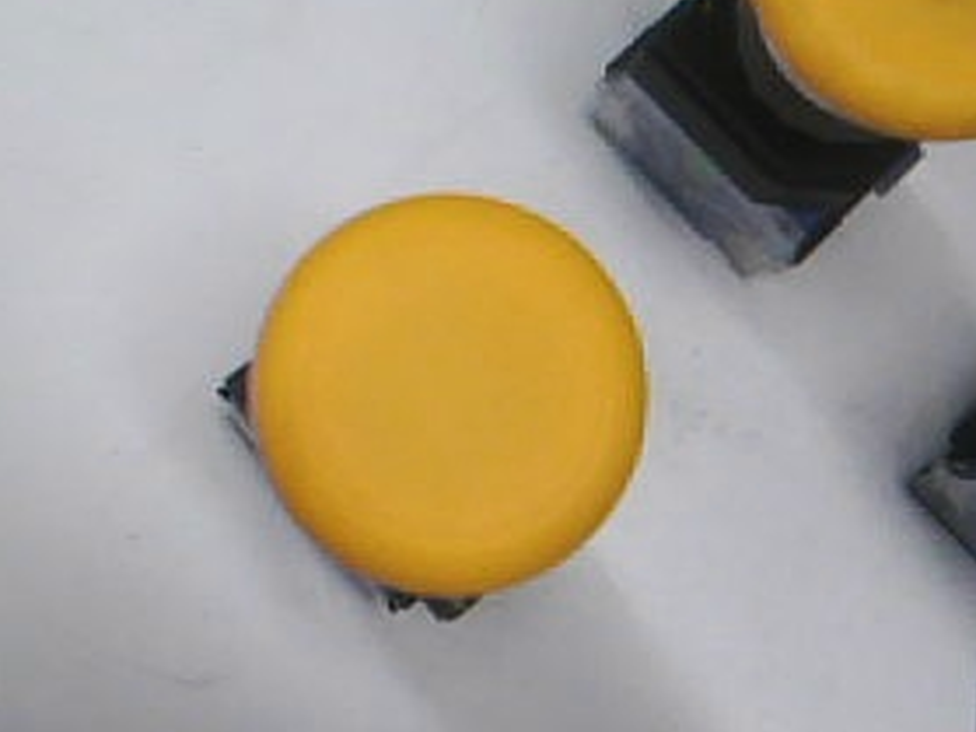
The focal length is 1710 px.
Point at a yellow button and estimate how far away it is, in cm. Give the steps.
Pixel: (446, 383)
Edges: (311, 532), (590, 252)
Size in the image = sqrt((590 - 311)^2 + (532 - 252)^2) = 395 px
Physical size ≈ 3.8 cm
Distance from the camera = focal length * physical size / size in the image = 1710 * 3.8 / 395 = 16.5 cm
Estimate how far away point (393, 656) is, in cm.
23.0
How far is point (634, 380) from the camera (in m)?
0.164
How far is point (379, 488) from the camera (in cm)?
15.8
